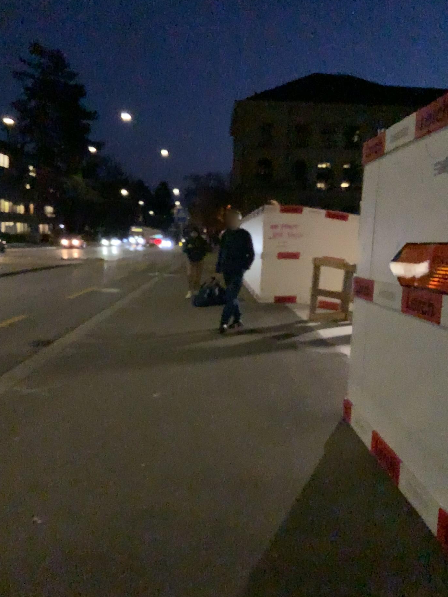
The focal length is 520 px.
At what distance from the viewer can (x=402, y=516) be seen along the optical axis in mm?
2613

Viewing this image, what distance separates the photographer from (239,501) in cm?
272

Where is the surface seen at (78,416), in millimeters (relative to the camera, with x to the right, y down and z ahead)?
(-1096, 894, 3956)

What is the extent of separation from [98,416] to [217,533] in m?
1.80

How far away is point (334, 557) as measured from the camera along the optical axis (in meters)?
2.28

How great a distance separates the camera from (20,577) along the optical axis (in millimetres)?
2098

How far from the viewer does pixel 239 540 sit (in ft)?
7.80

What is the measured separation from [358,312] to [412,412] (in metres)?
1.01

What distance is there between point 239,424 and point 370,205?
182 centimetres

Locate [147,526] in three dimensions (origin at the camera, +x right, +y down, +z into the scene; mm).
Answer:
(-363, 1074, 2473)

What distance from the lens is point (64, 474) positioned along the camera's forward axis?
2997 millimetres

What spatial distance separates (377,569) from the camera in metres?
2.21

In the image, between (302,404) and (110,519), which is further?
(302,404)

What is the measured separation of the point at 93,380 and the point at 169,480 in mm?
2228

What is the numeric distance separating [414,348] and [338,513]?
94cm

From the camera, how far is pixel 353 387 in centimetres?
371

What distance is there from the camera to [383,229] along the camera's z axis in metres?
3.47

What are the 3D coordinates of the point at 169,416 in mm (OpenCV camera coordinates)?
(-420, 903, 3995)

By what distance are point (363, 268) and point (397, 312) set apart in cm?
68
